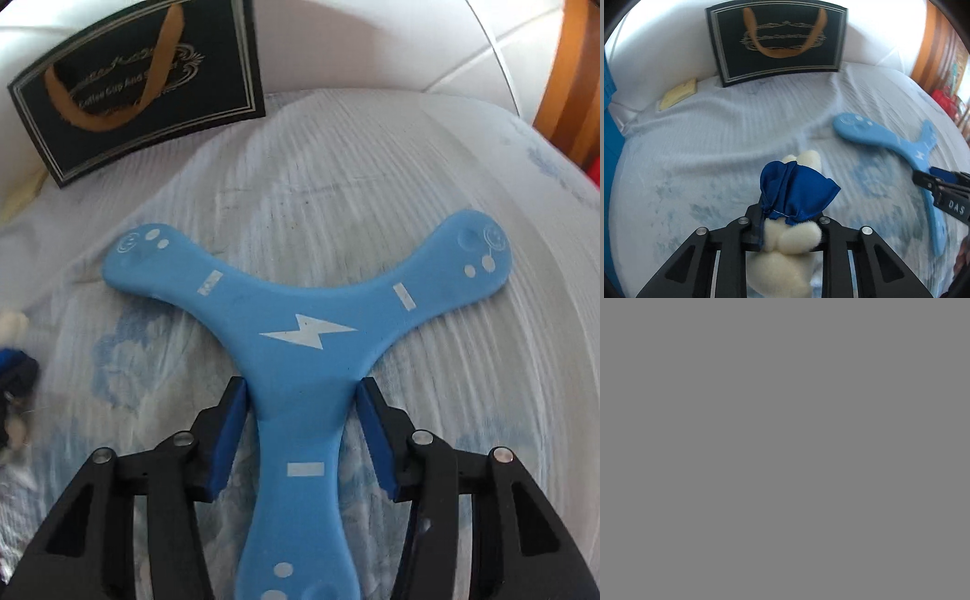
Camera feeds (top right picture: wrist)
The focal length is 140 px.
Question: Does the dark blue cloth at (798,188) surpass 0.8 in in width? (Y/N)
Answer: Y

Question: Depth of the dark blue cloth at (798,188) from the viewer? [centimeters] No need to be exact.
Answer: ~9 cm

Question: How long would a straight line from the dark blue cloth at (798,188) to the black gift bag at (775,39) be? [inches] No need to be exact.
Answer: ~10 in

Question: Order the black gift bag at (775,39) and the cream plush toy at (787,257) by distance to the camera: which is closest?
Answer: the cream plush toy

